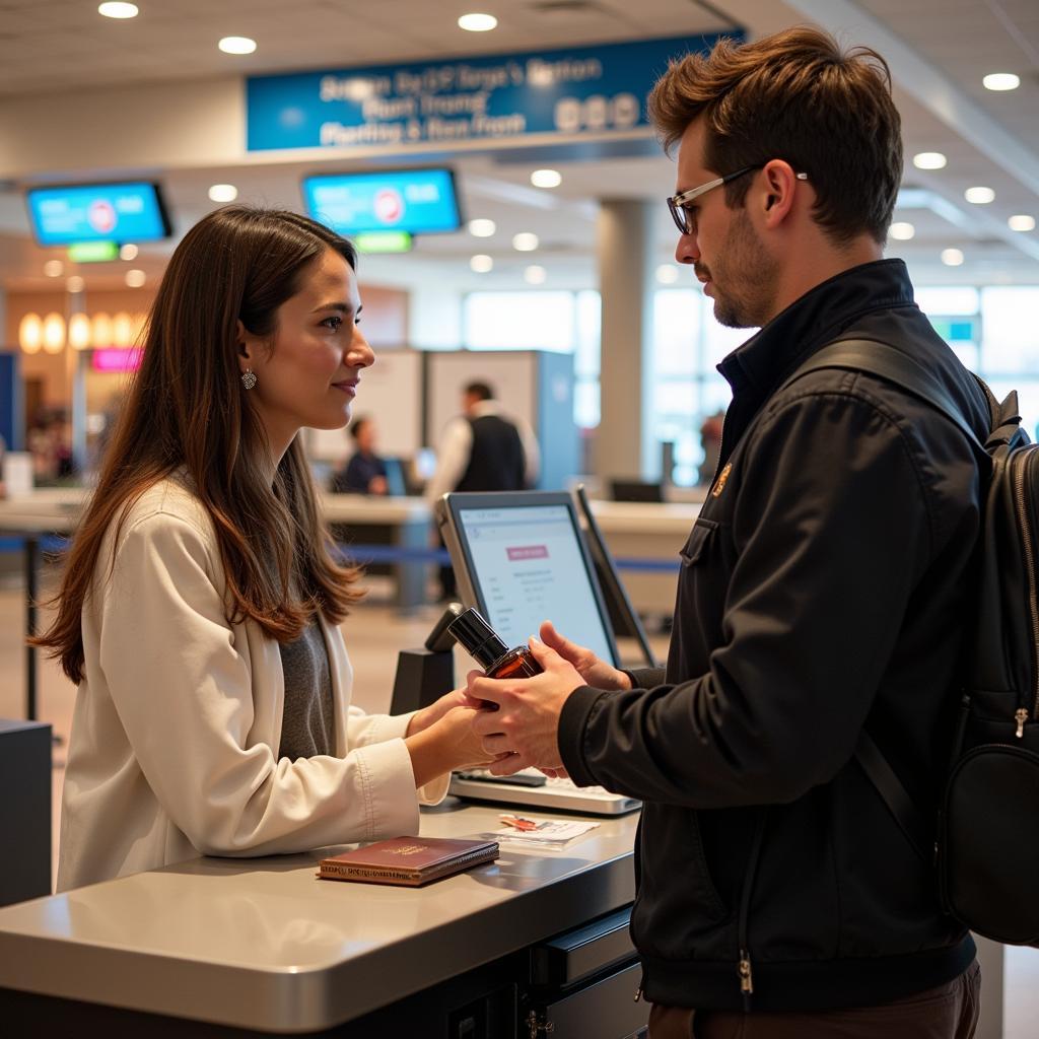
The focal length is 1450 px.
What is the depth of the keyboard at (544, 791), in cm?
220.1
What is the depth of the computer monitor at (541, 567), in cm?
243.9
